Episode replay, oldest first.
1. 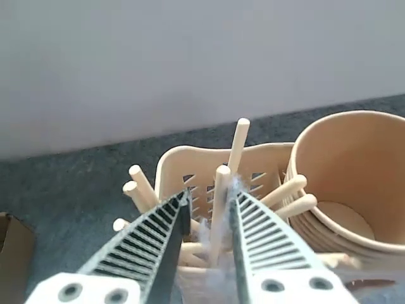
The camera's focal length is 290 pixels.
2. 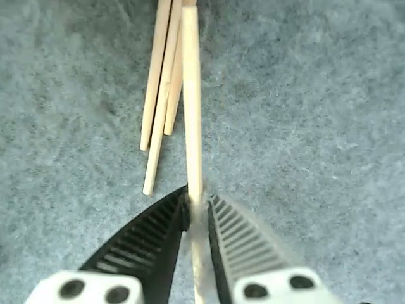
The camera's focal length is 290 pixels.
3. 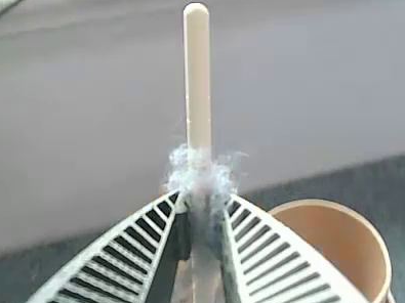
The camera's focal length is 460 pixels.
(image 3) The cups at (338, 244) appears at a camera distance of 27.1 centimeters.
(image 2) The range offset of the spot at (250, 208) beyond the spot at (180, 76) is 3.3 centimeters.
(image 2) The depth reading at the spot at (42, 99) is 15.9 centimeters.
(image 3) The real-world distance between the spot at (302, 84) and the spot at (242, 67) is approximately 7.1 centimeters.
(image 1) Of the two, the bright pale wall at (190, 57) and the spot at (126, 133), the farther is the spot at (126, 133).
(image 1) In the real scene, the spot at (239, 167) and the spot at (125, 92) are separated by 20.5 centimeters, point to point.
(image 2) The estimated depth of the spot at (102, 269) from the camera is 8.2 centimeters.
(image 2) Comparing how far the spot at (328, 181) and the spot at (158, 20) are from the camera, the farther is the spot at (328, 181).
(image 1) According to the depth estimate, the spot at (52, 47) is 28.2 centimeters from the camera.
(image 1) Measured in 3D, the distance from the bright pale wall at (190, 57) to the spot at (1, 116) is 22.9 centimeters.
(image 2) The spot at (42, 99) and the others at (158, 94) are 6.6 centimeters apart.
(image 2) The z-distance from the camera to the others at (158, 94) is 15.0 centimeters.
